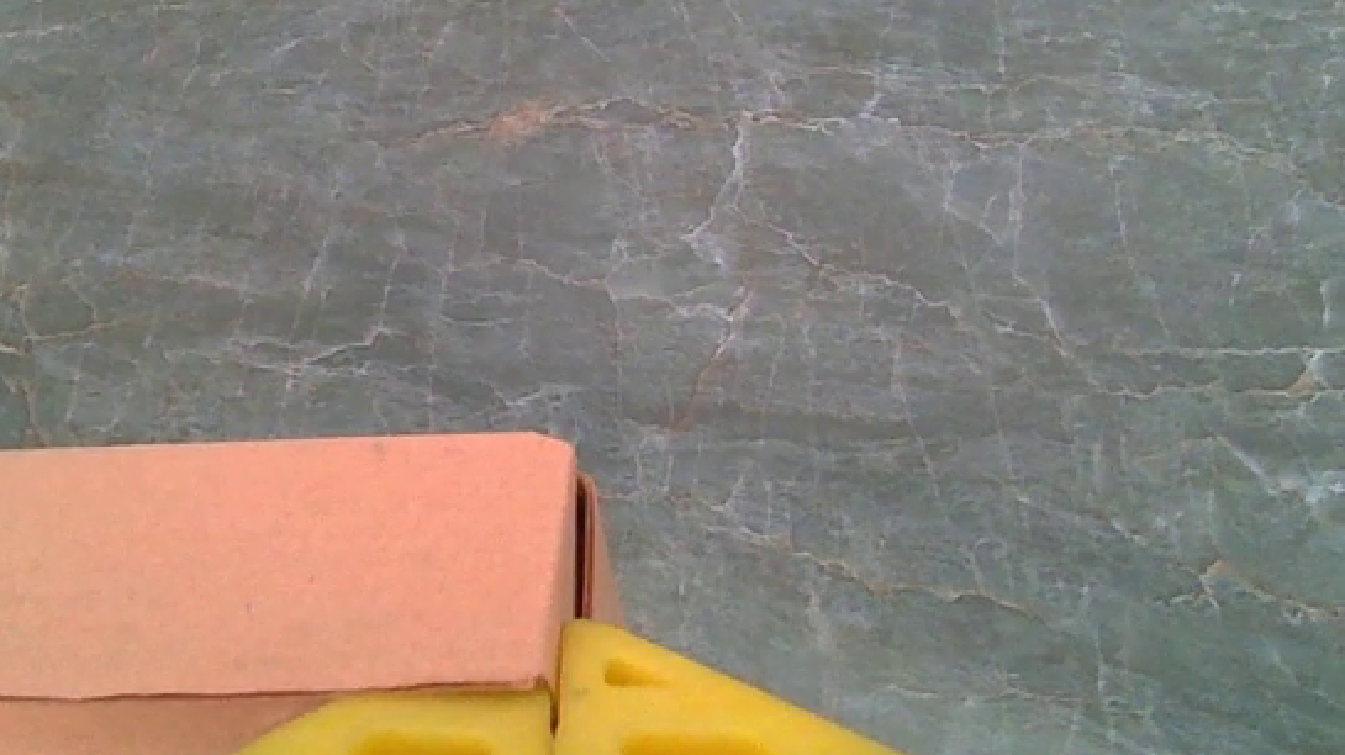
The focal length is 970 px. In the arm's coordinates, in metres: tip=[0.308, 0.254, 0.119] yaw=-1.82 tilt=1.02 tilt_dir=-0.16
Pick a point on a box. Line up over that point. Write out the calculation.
Box: at (161, 566)
Spot straight below the gripper: (569, 673)
Offset right in the picture ≈ -0.038 m
Offset up in the picture ≈ 0.009 m
Picture right, in the arm's axes = (cos(yaw), sin(yaw)) = (cos(-1.82), sin(-1.82)) = (-0.247, -0.969)
Picture up, in the arm's axes = (-sin(yaw), cos(yaw)) = (0.969, -0.247)
Move = offset right × picture right + offset up × picture up = -0.038 × (-0.247, -0.969) + 0.009 × (0.969, -0.247) = (0.018, 0.035) m
Goal = tip + move = (0.308, 0.254) + (0.018, 0.035) = (0.326, 0.289) m
Distance to move = √(0.018² + 0.035²) = 0.039 m
Lined up before the move (within 0.02 m)? 0.039 ≥ 0.02, so no
